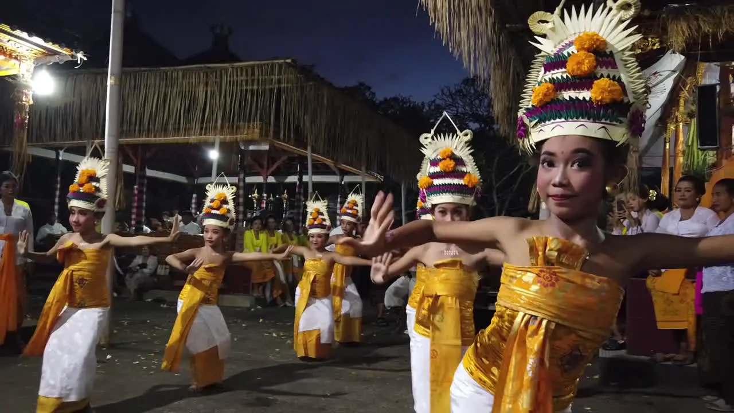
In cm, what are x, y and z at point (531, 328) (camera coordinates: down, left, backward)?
(46, -62, -215)

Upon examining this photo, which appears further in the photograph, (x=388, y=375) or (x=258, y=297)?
(x=258, y=297)

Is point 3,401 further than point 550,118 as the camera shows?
Yes

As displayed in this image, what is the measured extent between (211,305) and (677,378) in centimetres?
518

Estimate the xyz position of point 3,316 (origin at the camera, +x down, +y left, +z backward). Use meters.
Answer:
(1.35, 4.48, -6.99)

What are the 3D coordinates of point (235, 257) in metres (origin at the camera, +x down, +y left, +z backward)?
(0.56, 1.44, -6.25)

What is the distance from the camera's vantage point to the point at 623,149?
2.31m

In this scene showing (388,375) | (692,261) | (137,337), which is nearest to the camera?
(692,261)

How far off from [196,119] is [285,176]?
7409 mm

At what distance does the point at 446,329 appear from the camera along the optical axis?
13.3ft

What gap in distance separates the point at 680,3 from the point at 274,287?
9.85 m

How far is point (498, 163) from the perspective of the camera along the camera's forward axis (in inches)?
973

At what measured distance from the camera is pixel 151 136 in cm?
1234

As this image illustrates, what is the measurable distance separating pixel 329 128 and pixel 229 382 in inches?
295

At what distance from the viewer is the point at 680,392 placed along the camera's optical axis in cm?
580

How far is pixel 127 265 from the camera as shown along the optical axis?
14.5 meters

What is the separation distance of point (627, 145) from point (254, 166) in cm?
1557

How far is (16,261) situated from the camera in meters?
7.25

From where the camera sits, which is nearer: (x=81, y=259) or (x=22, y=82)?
(x=81, y=259)

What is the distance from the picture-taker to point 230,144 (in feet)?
45.6

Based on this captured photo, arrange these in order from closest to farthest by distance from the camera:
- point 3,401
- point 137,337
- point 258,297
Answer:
point 3,401 < point 137,337 < point 258,297

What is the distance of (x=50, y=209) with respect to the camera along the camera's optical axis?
666 inches

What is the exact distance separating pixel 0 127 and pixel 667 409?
39.3 ft
